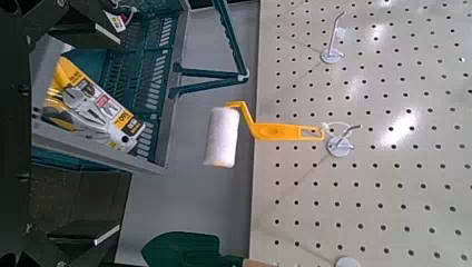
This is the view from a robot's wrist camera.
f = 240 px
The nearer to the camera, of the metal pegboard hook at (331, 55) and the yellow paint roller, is the yellow paint roller.
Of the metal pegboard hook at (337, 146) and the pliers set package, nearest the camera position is the pliers set package.
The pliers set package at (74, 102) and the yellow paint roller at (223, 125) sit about 18.5 centimeters from each other.
